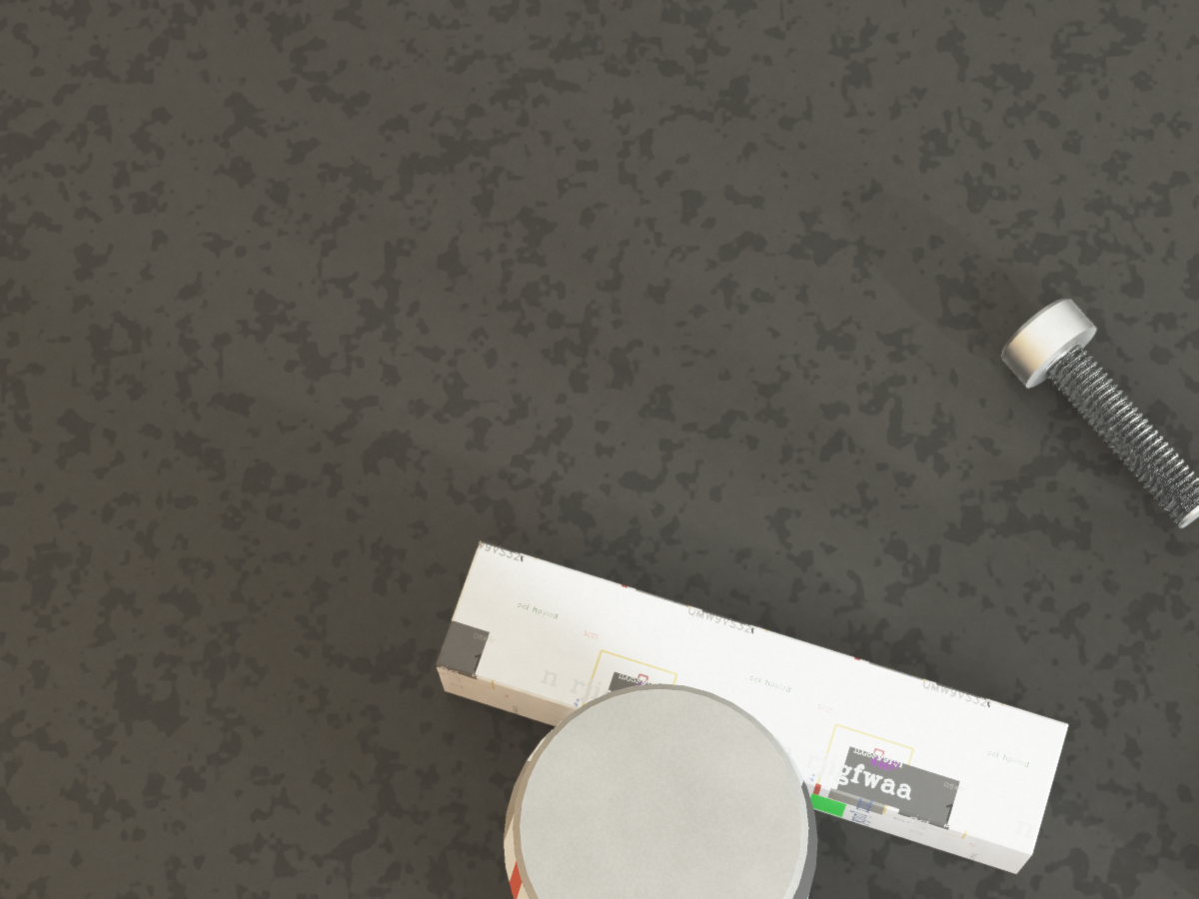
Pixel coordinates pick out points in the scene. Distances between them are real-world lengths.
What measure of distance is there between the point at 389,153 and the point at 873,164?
17.1cm

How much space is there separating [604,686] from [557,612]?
2.8 cm

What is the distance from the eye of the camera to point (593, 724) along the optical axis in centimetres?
69.8

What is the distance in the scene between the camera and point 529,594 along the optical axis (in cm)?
82.4

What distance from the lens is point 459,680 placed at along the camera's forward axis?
829 millimetres

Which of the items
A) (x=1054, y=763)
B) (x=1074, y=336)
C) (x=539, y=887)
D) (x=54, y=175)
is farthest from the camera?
(x=54, y=175)

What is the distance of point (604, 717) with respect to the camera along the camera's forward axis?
698mm

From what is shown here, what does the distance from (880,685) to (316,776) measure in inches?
7.33

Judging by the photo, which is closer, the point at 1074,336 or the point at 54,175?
the point at 1074,336

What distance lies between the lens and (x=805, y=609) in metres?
0.859

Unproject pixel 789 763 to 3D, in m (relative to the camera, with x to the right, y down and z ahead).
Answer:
(0.051, 0.084, 0.695)

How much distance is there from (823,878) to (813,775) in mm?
46

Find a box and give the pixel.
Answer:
[800, 690]

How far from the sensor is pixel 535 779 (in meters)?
0.693

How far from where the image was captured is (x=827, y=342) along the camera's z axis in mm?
889

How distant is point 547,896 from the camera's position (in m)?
0.683

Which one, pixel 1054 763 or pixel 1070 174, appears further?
pixel 1070 174

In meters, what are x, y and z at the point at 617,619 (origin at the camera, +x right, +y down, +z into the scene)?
(0.006, 0.054, 0.820)
